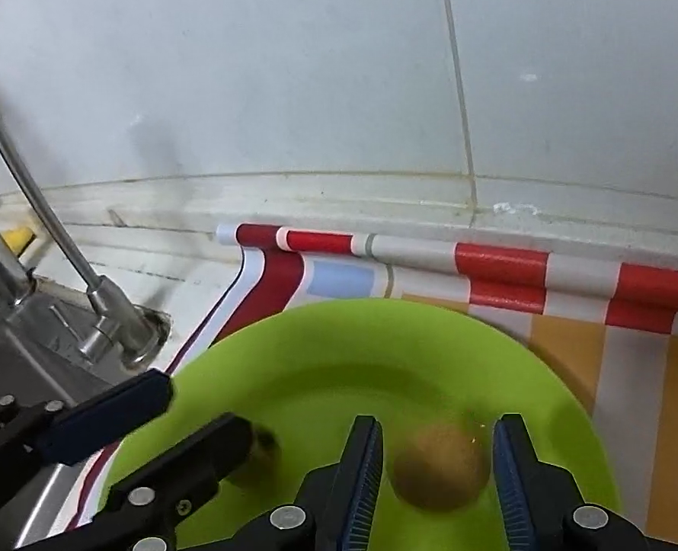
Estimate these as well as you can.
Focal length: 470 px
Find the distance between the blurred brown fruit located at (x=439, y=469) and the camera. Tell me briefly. About 16.8 cm.
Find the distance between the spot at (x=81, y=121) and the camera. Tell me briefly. About 33.3 cm.
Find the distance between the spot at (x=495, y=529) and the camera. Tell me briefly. About 14.3 cm.
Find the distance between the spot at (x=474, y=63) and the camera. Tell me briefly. About 17.0 cm.
